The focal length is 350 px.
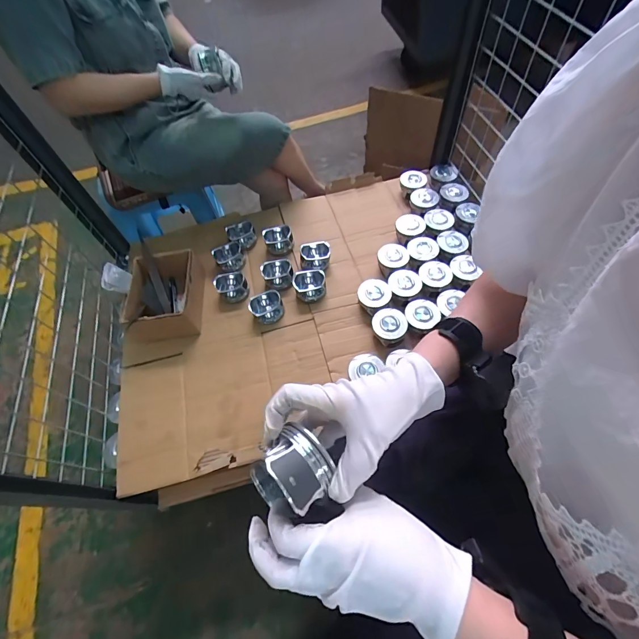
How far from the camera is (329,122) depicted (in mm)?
1733

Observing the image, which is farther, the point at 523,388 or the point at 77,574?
the point at 77,574

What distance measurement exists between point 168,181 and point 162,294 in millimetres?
311

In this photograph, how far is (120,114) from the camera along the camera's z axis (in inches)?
29.47

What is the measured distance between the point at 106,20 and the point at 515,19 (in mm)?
743

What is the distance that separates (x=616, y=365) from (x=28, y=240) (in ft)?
5.47

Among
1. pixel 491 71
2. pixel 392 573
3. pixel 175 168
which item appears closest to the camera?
pixel 392 573

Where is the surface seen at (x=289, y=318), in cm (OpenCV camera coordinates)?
(-7.1, -0.2, 83.9)

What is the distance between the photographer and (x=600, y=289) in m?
0.21

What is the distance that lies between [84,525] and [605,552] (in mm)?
1185

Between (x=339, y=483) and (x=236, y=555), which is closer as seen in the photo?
(x=339, y=483)

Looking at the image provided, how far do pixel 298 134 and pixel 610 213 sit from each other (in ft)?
5.68

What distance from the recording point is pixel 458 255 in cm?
83.5

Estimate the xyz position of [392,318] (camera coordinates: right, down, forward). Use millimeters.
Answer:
(158, -3, 766)

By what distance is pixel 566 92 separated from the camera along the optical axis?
22.9 cm

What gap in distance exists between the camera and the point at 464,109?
871mm

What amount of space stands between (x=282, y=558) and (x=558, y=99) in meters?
0.38

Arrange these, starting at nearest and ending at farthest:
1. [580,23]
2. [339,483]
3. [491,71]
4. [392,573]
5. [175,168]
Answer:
[392,573], [339,483], [580,23], [491,71], [175,168]

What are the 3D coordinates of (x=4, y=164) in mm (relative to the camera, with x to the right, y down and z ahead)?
(-609, -299, 683)

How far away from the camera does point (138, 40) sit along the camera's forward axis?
27.33 inches

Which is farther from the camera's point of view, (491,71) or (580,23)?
(491,71)

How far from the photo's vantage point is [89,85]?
676 millimetres

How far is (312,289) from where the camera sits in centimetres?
82.7
